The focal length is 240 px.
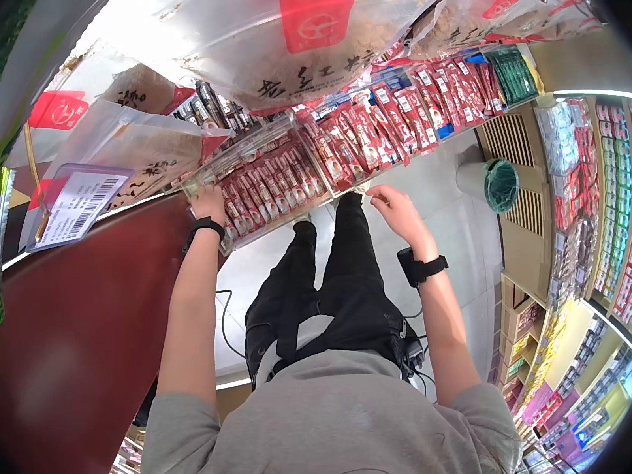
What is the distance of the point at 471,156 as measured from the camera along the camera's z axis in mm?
1118

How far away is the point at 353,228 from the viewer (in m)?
0.76

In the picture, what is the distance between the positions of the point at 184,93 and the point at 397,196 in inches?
13.60

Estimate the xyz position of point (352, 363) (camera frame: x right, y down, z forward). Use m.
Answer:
(0.052, 0.171, 0.296)

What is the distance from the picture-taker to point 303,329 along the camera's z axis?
38.6 cm

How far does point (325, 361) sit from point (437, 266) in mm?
219

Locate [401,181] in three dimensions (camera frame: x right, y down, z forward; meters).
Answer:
(0.417, -0.265, 1.111)

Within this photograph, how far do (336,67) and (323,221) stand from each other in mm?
974

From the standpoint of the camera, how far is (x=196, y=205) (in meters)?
0.45

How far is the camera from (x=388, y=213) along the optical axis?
382 millimetres

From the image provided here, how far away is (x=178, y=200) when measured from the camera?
1.821 feet

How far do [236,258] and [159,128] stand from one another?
1.17 meters

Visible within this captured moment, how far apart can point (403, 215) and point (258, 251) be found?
94.3 centimetres

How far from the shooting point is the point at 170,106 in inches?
8.69

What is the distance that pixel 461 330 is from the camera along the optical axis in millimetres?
302

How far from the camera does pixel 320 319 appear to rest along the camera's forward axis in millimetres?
396

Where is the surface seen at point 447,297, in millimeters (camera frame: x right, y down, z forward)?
(202, 92, 323)
